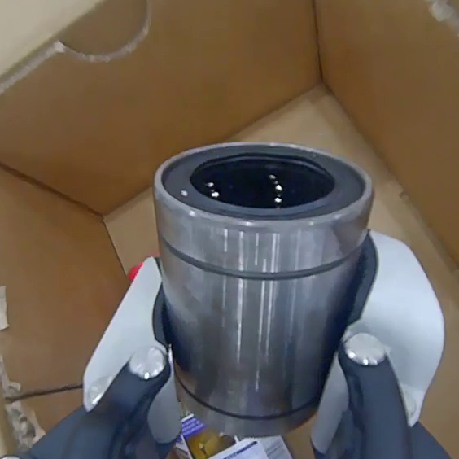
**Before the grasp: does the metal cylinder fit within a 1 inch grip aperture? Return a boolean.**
False

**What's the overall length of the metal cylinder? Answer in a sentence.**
I'd say 3 inches.

